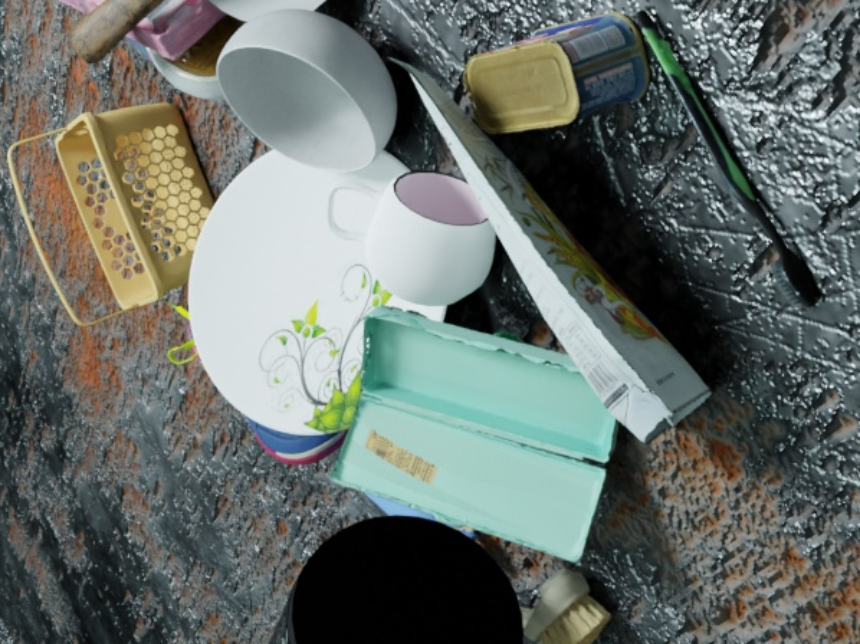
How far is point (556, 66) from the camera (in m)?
0.752
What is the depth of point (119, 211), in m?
1.190
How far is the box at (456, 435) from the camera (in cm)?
90.2
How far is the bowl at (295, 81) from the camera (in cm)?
96.1
